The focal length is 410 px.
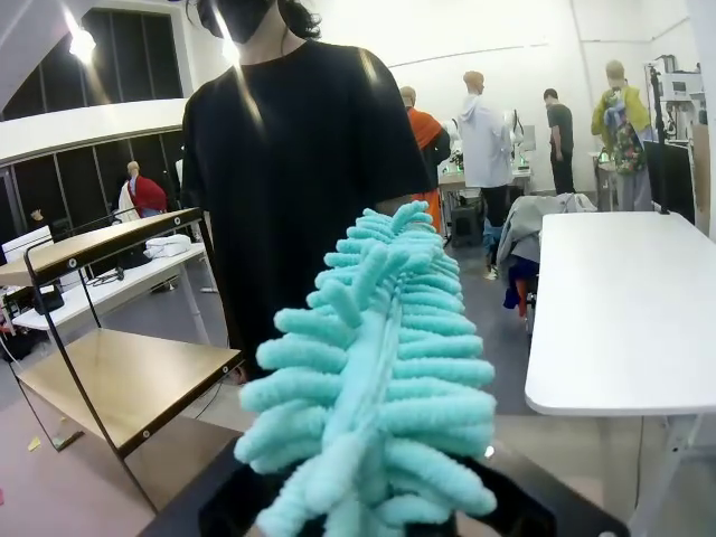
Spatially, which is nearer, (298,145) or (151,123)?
(298,145)

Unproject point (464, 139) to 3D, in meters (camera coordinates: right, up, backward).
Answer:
(0.796, 1.062, -2.814)

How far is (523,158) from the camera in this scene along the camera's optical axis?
3.75 meters

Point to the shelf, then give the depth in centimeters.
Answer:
(122, 374), 46.3 centimeters

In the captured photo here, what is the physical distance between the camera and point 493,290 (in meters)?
2.93

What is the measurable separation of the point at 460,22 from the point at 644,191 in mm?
3684

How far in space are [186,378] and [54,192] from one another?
7.11 meters

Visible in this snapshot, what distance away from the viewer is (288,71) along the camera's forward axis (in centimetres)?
59.1

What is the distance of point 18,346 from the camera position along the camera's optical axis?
3.58 m

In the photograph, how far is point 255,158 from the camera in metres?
0.62

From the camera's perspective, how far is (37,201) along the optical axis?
5.05 m

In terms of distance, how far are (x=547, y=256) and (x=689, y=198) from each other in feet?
2.80

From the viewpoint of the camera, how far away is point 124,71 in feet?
17.55

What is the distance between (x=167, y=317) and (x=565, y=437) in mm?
3434

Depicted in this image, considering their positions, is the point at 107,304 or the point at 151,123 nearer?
the point at 107,304

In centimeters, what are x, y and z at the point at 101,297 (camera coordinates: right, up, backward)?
(-122.5, -7.4, -164.9)

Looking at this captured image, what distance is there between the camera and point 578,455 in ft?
4.09

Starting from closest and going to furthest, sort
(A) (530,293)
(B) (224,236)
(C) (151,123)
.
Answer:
1. (B) (224,236)
2. (A) (530,293)
3. (C) (151,123)
